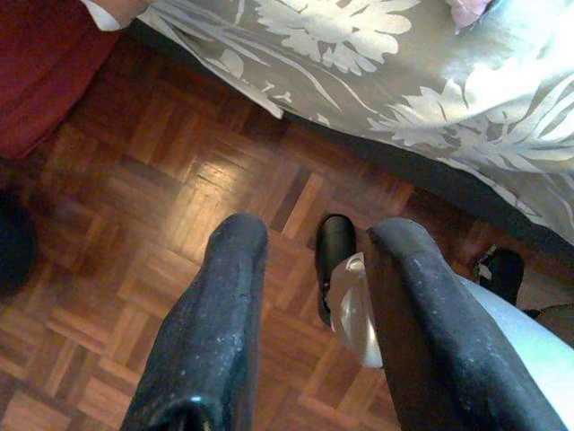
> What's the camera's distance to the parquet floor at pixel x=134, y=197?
67.1cm.
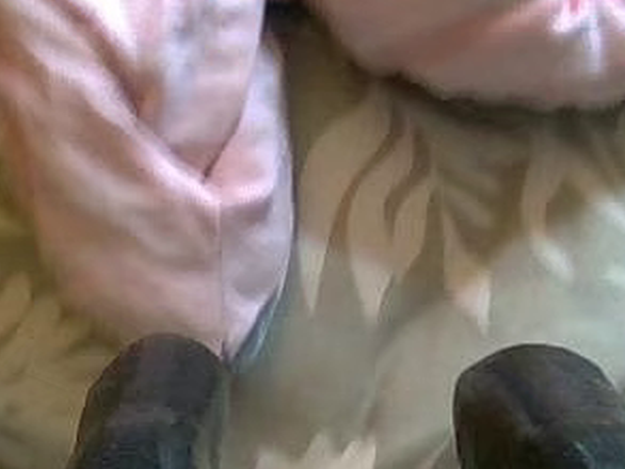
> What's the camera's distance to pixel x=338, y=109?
31.2cm.
